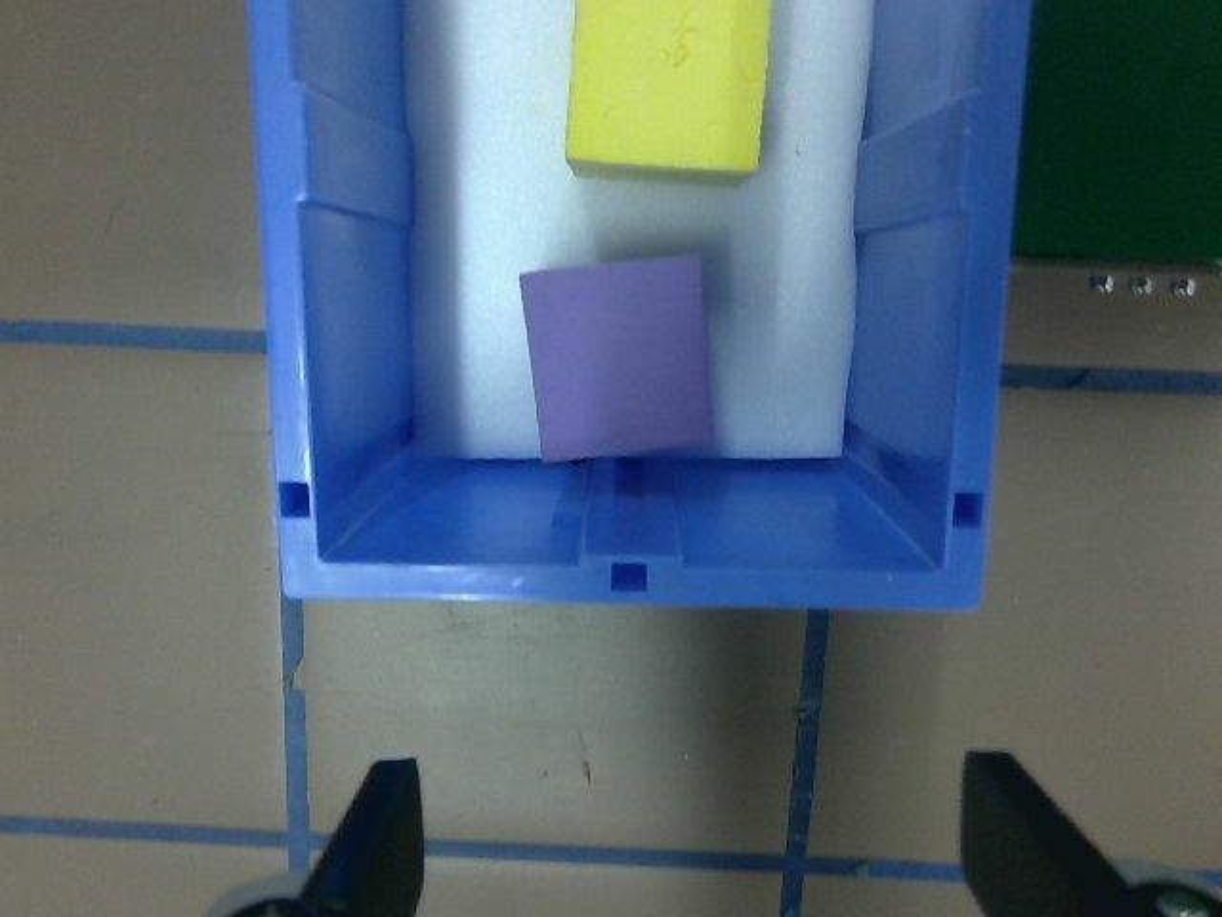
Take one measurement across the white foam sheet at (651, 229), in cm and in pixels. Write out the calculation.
Real span ≈ 16.4 cm
Edge pixels: (415, 229), (850, 229)
Apparent span = 850 − 415 = 435 px
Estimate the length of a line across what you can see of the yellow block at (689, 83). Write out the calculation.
Real span ≈ 5.9 cm
Edge pixels: (571, 75), (763, 88)
Apparent span = √((763 − 571)² + (88 − 75)²) = 192 px
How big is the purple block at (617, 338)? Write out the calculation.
Real span ≈ 6.2 cm
Edge pixels: (609, 265), (630, 453)
Apparent span = √((630 − 609)² + (453 − 265)²) = 189 px
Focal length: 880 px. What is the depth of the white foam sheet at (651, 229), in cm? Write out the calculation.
Distance from the camera = focal length × real span ÷ apparent span = 880 × 16.4 ÷ 435 = 33.2 cm
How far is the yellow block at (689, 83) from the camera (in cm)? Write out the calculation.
Distance from the camera = focal length × real span ÷ apparent span = 880 × 5.9 ÷ 192 = 27.0 cm
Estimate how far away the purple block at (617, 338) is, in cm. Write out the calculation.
Distance from the camera = focal length × real span ÷ apparent span = 880 × 6.2 ÷ 189 = 28.9 cm
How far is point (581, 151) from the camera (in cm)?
27.4
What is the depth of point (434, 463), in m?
0.350
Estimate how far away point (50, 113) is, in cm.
36.1
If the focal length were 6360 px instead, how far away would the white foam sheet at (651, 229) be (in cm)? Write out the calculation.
Distance from the camera = focal length × real span ÷ apparent span = 6360 × 16.4 ÷ 435 = 239.8 cm
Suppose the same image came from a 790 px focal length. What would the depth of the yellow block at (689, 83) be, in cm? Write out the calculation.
Distance from the camera = focal length × real span ÷ apparent span = 790 × 5.9 ÷ 192 = 24.3 cm
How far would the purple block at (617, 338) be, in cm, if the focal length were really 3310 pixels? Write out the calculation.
Distance from the camera = focal length × real span ÷ apparent span = 3310 × 6.2 ÷ 189 = 108.6 cm
